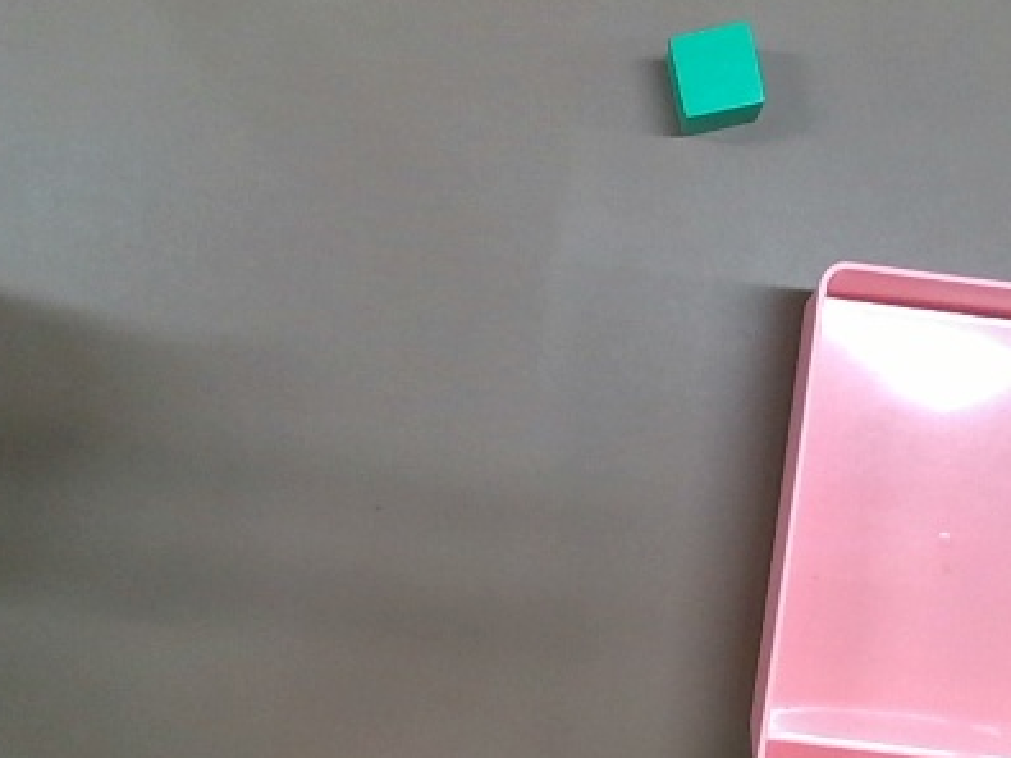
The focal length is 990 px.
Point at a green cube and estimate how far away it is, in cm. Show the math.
Position in the image: (715, 75)
Edges: (674, 86), (759, 69)
Size in pixels = sqrt((759 - 674)^2 + (86 - 69)^2) = 87 px
True size ≈ 5.2 cm
Depth = focal length * true size / size in pixels = 990 * 5.2 / 87 = 59.2 cm
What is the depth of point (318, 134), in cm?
64.4
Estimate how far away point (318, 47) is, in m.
0.640
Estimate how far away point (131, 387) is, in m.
0.660
